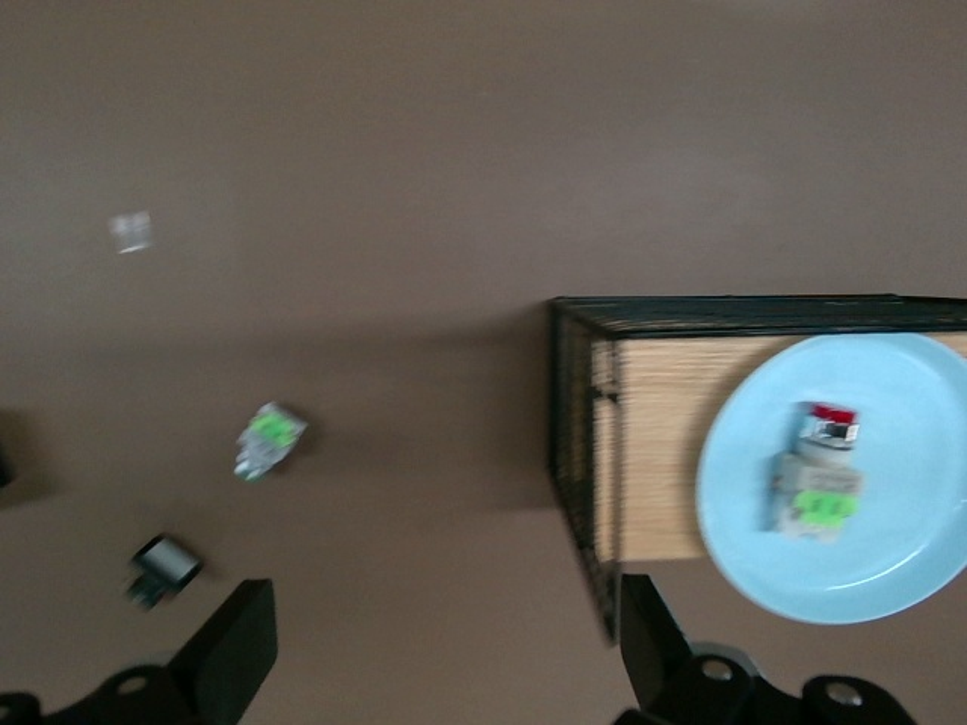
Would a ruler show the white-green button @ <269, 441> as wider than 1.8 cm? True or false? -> true
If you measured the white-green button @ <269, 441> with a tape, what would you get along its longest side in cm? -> approx. 7 cm
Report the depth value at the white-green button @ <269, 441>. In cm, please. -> approx. 49 cm
